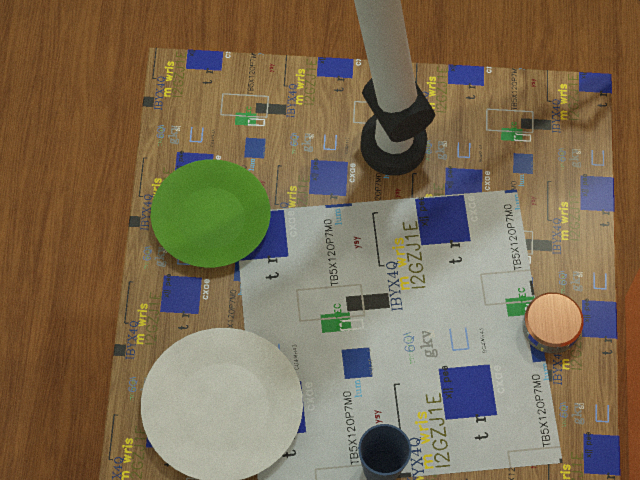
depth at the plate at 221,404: 2.28 metres
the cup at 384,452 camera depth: 2.25 metres
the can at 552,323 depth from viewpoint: 2.31 metres
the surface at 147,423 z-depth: 2.25 metres
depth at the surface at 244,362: 2.31 metres
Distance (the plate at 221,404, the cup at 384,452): 0.24 metres
